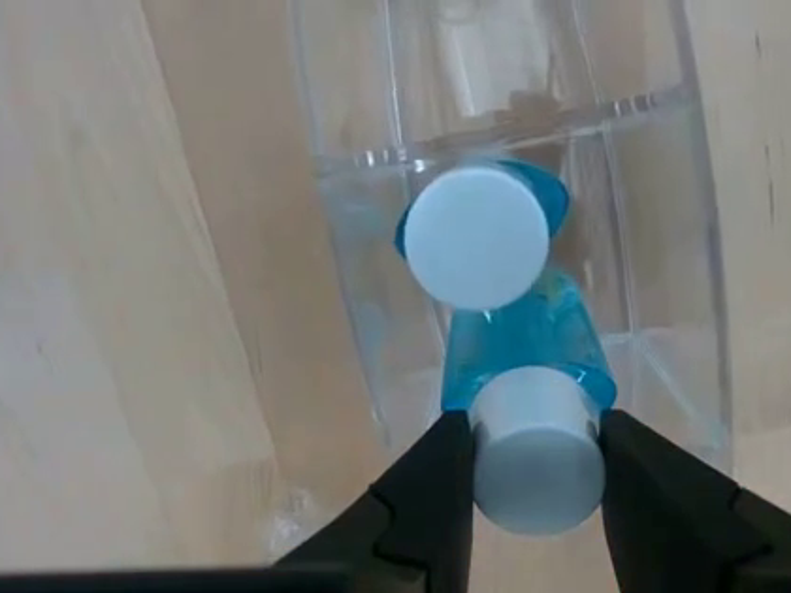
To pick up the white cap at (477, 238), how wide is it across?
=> 2.3 centimetres
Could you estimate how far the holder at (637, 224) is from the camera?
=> 18.6 centimetres
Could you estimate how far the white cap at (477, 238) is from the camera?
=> 9.5 centimetres
